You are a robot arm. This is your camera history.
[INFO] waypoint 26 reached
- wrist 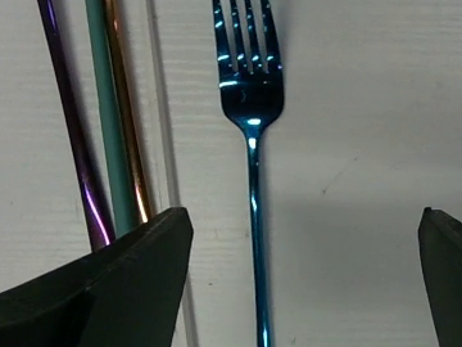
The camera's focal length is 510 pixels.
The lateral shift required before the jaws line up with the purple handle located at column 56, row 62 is 91 mm to the left.
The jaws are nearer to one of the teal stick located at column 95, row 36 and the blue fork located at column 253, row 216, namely the blue fork.
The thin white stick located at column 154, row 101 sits 79 mm from the gripper's fingertips.
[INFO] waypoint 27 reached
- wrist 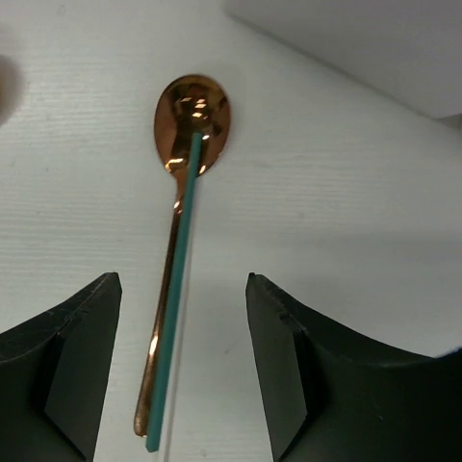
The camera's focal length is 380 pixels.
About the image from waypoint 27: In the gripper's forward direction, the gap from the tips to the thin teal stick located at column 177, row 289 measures 35 mm.
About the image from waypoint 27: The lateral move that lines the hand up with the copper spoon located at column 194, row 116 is 6 mm to the right.
